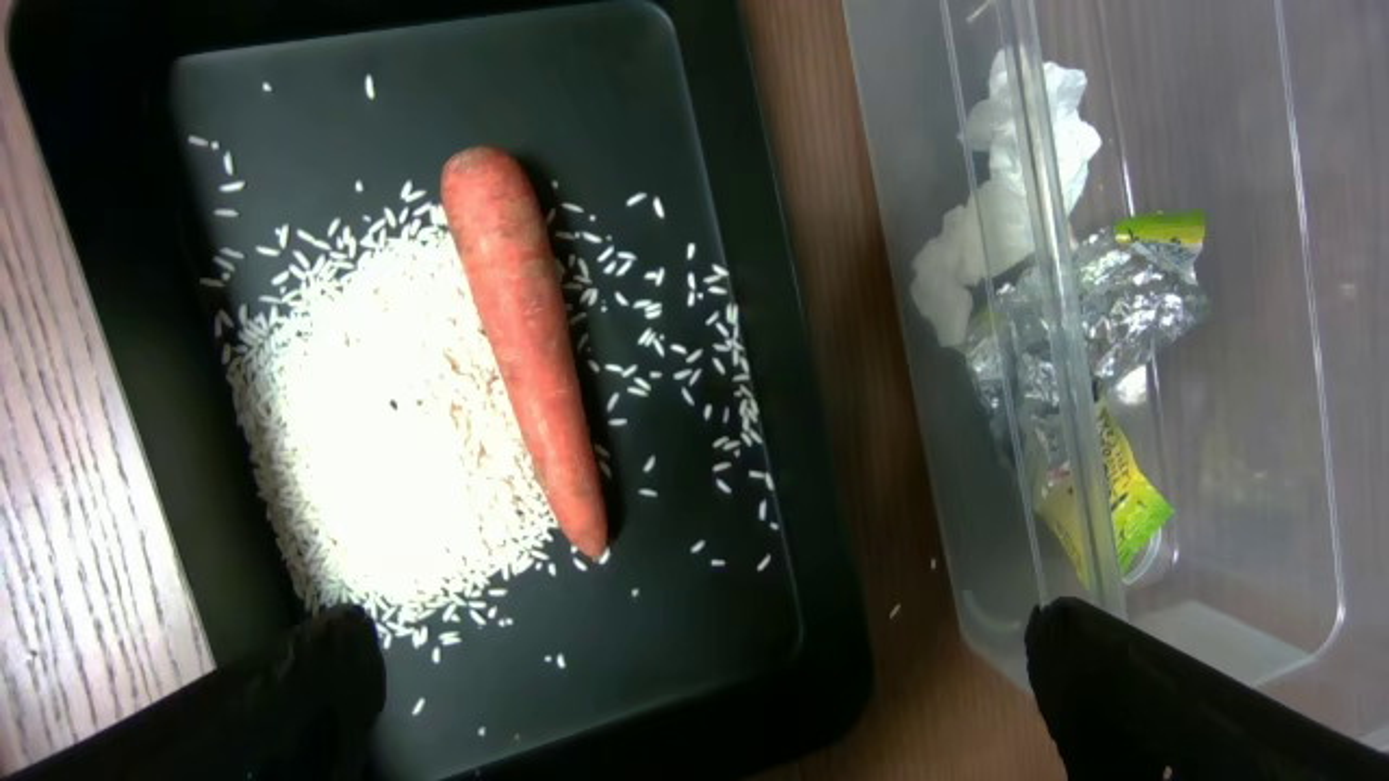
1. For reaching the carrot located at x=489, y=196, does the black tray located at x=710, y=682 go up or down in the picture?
up
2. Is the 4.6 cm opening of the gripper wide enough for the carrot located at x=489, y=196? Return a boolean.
true
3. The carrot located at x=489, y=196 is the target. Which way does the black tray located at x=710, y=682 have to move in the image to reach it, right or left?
left
